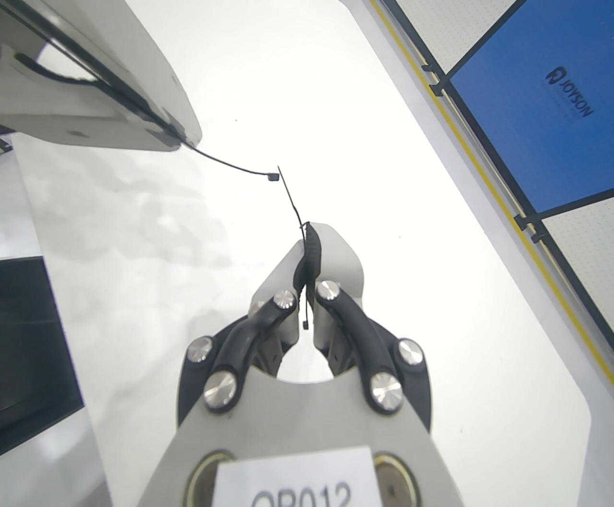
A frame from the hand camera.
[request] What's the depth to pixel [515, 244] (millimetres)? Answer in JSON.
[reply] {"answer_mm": 1847}
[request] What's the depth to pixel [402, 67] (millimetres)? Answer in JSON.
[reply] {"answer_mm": 2098}
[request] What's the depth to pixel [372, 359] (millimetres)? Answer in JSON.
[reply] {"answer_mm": 62}
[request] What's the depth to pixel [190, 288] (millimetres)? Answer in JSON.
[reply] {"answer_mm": 196}
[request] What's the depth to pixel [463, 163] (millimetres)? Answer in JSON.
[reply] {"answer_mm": 1994}
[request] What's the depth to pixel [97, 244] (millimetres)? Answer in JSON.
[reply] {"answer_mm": 180}
